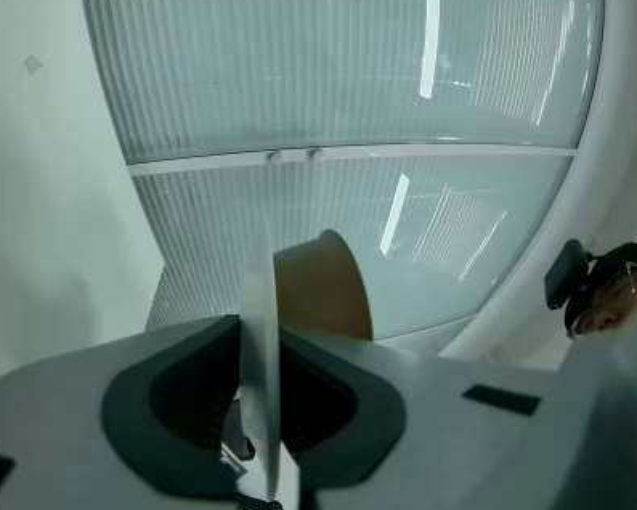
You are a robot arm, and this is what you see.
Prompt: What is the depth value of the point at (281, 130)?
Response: ~49.4 centimetres

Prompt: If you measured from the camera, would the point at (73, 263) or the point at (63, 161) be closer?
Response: the point at (63, 161)

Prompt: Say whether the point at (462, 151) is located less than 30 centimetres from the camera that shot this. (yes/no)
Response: no

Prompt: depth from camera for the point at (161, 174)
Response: ~47.5 centimetres

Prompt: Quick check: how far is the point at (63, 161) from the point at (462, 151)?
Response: ~91.1 centimetres

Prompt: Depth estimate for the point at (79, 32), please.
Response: ~15.3 centimetres

